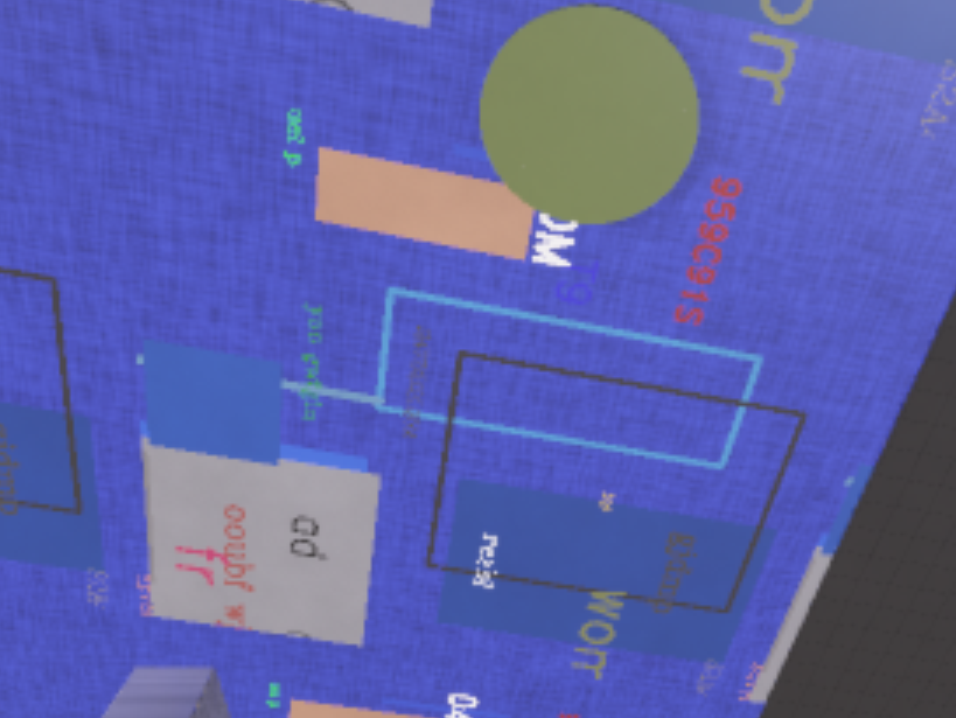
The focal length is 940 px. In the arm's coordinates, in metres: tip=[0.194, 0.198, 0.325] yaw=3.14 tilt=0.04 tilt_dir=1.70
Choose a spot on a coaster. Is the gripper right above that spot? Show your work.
Coaster: pixel (590, 113)
Spot straight below the gripper: (607, 79)
Gap right in the picture: about -0.007 m
Gap up in the picture: about -0.013 m
Picture right, in the arm's axes = (cos(yaw), sin(yaw)) = (cos(3.14), sin(3.14)) = (-1.000, 0.002)
Picture up, in the arm's axes = (-sin(yaw), cos(yaw)) = (-0.002, -1.000)
Move = gap right * picture right + gap up * picture up = -0.007 * (-1.000, 0.002) + (-0.013) * (-0.002, -1.000) = (0.007, 0.013) m
Goal = tip + move = (0.194, 0.198) + (0.007, 0.013) = (0.201, 0.211) m
Distance to move = sqrt(0.007^2 + 0.013^2) = 0.015 m
Lined up (within 0.02 m)? 0.015 < 0.02, so yes
